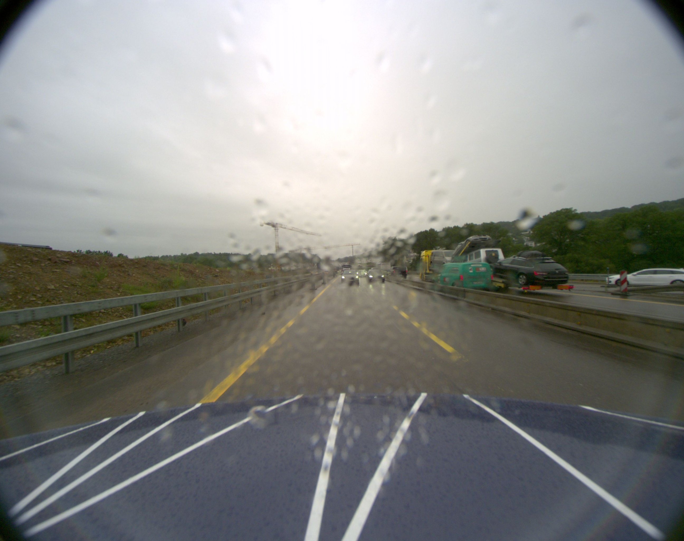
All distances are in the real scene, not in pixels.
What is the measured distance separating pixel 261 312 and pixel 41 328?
6.62 metres

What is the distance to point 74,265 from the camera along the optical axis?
1138 centimetres

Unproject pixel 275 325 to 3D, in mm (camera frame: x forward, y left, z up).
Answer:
(7506, 2121, -1639)

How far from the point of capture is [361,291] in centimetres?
1783

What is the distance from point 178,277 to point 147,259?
373 centimetres

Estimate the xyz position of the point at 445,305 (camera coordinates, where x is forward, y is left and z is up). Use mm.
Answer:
(10575, -4499, -1421)

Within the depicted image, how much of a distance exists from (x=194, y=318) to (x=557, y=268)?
1511 centimetres

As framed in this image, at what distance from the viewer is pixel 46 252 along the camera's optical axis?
36.9 ft

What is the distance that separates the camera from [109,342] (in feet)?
14.2

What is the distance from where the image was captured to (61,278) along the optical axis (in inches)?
400

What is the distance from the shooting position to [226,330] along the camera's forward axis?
7.12 m

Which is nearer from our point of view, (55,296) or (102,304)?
(55,296)

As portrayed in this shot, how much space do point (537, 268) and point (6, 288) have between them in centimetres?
2174

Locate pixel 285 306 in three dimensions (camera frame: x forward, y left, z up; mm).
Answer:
(11554, 2768, -1583)

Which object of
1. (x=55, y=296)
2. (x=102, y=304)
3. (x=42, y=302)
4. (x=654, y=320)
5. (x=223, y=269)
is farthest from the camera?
(x=223, y=269)

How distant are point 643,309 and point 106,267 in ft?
78.1

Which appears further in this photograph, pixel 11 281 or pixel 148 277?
pixel 148 277

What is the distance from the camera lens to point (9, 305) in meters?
7.67

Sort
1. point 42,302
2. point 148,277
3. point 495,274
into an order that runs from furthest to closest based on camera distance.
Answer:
1. point 148,277
2. point 495,274
3. point 42,302

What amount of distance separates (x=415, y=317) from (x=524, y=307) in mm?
3133

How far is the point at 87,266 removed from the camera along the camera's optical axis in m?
11.9

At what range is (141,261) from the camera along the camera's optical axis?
15.9 m

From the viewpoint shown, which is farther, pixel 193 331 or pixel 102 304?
pixel 102 304
